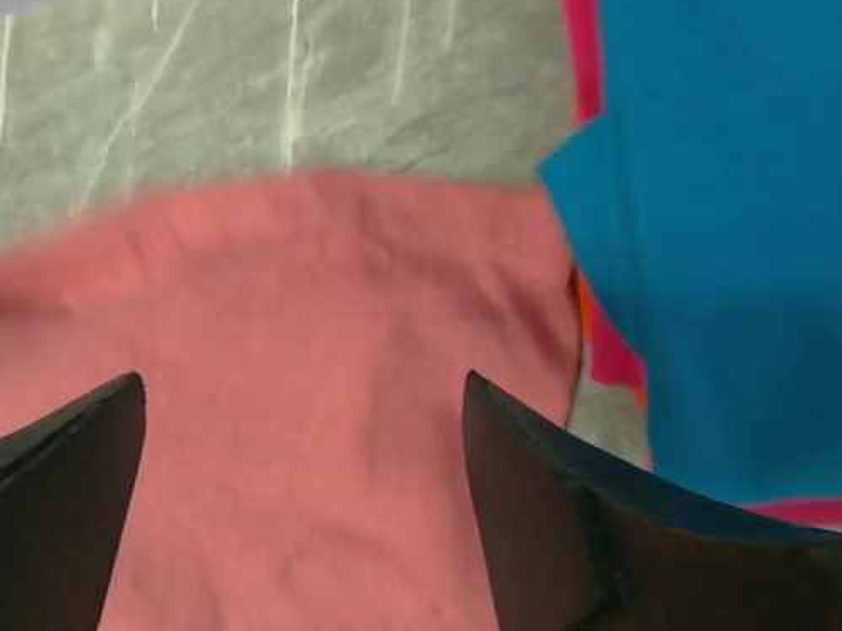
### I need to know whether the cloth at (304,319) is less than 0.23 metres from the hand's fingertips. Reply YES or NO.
YES.

